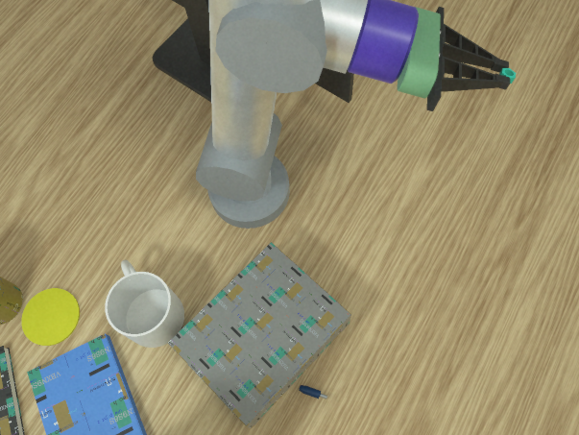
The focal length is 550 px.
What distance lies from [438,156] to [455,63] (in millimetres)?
407

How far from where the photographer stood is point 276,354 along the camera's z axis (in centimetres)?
72.2

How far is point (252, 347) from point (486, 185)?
445 millimetres

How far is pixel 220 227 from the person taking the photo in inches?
34.03

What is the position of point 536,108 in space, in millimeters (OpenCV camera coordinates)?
(408, -179, 920)

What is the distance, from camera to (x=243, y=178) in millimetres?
717

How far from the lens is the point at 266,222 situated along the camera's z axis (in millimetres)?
851

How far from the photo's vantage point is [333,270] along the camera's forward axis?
2.714 ft

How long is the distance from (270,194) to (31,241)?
38.9 cm

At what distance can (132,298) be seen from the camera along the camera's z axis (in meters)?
0.81

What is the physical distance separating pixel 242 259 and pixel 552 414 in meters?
0.48

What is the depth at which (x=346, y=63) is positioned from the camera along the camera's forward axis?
1.614 ft

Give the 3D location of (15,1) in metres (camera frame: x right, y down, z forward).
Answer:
(-0.531, -0.419, 1.074)

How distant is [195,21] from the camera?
884 millimetres
